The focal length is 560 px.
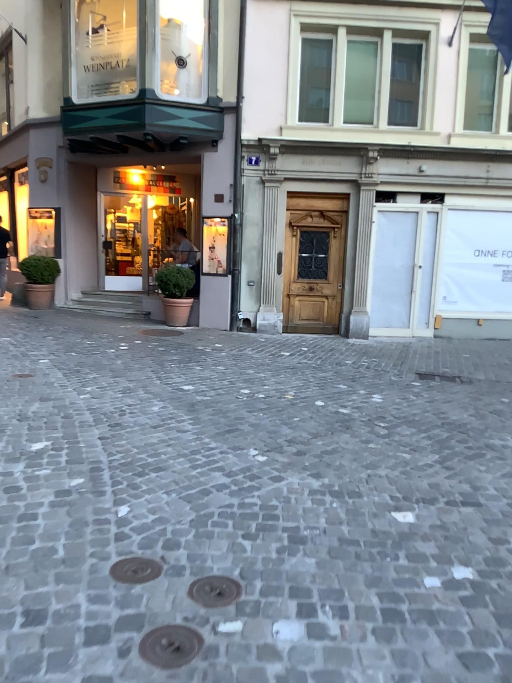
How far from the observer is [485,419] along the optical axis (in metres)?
4.58

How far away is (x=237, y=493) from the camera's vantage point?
2947mm

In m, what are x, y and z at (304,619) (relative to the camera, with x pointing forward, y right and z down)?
(1.93, 0.17, 0.97)

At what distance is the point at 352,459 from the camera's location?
11.7 feet

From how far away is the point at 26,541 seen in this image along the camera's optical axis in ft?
7.82

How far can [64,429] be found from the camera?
12.7ft

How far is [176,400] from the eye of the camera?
4.83m

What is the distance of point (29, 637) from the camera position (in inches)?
70.2

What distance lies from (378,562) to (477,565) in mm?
407

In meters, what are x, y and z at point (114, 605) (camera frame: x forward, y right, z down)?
(1.97, -0.49, 0.95)

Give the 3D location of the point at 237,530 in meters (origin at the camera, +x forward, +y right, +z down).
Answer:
(2.54, -0.08, 0.89)

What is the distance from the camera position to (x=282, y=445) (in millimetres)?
3762

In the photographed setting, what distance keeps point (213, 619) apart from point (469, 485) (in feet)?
6.03

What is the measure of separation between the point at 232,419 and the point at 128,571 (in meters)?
2.21

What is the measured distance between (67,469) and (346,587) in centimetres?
176

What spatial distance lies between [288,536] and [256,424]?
1.75m

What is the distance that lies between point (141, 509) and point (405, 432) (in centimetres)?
221

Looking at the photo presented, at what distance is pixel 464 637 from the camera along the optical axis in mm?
1876
